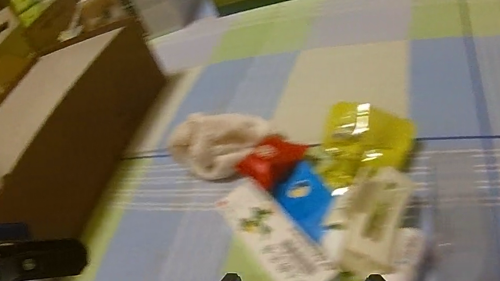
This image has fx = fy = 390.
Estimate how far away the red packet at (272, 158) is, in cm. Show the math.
Physical span ≈ 3.9 cm
Opposite edges: (258, 144), (288, 174)
Span in the image = √((288 - 258)² + (174 - 144)²) = 42 px
Distance from the camera = focal length · physical span / span in the image = 390 · 3.9 / 42 = 36.2 cm
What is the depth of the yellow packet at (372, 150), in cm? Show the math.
Physical span ≈ 7.6 cm
Opposite edges: (322, 141), (407, 157)
Span in the image = √((407 - 322)² + (157 - 141)²) = 86 px
Distance from the camera = focal length · physical span / span in the image = 390 · 7.6 / 86 = 34.5 cm
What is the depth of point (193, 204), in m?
0.377
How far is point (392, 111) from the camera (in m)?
0.382
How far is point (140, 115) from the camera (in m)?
0.489
